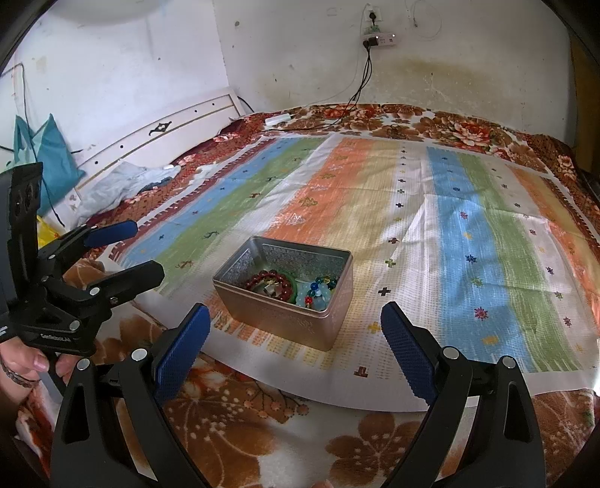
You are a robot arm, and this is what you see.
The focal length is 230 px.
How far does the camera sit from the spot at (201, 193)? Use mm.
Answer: That's 626 mm.
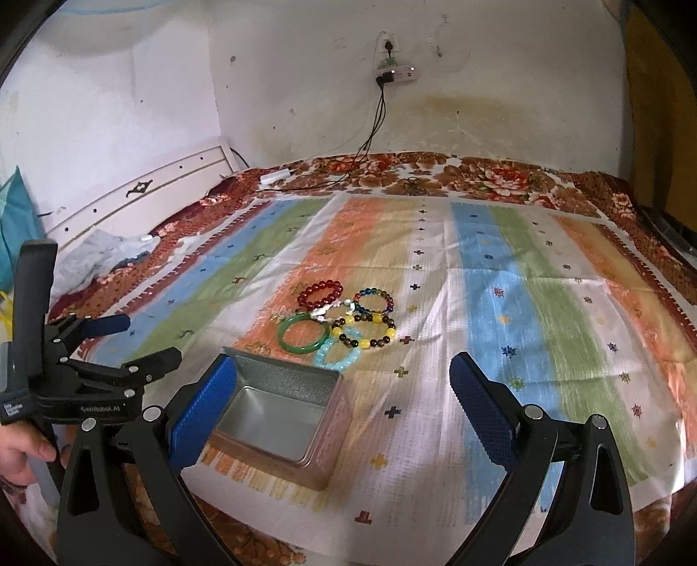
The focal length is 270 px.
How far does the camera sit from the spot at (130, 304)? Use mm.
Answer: That's 463 mm.
